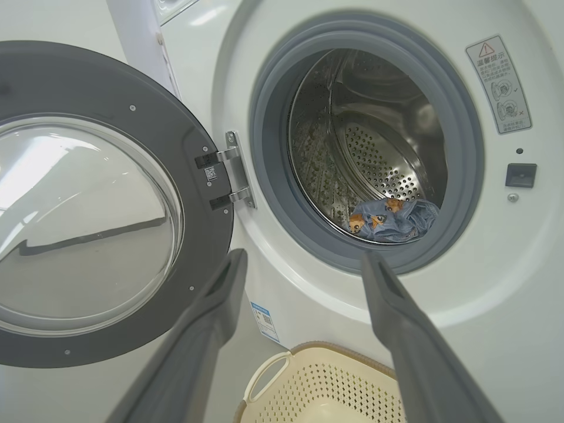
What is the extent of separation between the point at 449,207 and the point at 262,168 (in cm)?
27.8

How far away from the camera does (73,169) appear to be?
1.185 feet

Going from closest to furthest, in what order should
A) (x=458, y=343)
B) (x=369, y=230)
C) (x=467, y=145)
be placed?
1. (x=467, y=145)
2. (x=458, y=343)
3. (x=369, y=230)

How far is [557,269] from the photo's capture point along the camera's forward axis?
23.8 centimetres

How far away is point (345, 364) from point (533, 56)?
48.5 centimetres

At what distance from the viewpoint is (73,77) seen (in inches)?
13.90

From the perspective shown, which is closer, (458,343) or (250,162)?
(458,343)

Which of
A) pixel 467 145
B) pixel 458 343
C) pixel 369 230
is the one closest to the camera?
pixel 467 145

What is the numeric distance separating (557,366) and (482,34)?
1.080 feet

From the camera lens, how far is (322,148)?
26.38 inches

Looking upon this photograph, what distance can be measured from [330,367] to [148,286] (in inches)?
13.50

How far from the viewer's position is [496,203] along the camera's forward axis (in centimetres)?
26.6

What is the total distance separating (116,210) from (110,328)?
0.19 metres

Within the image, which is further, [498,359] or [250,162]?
[250,162]

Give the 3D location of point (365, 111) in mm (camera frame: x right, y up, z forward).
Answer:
(185, 222, 632)

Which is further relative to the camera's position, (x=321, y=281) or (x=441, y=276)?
(x=321, y=281)

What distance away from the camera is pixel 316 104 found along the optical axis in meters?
0.63

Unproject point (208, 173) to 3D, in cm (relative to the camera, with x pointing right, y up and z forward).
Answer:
(-11.8, 6.2, 46.6)

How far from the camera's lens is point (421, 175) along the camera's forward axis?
0.60 m

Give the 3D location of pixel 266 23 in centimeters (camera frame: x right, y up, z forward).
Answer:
(-1.9, 22.6, 34.3)

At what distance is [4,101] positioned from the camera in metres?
0.33

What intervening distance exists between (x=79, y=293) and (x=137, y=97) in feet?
0.93

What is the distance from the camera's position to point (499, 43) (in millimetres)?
214
